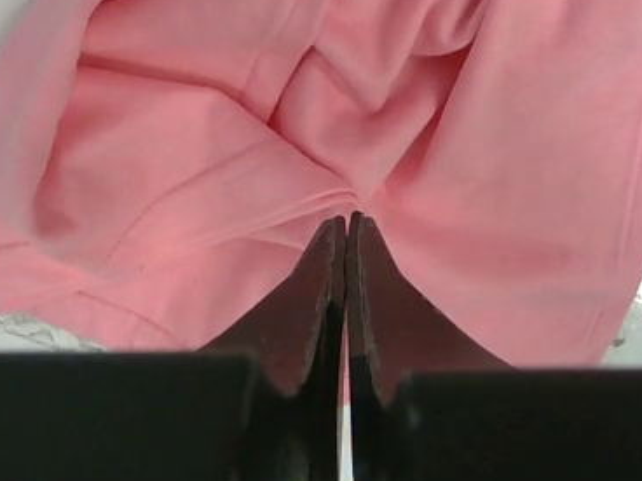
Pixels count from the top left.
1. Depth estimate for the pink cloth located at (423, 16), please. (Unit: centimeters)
Approx. 20 centimetres
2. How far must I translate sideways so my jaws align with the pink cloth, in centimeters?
Right 2 centimetres
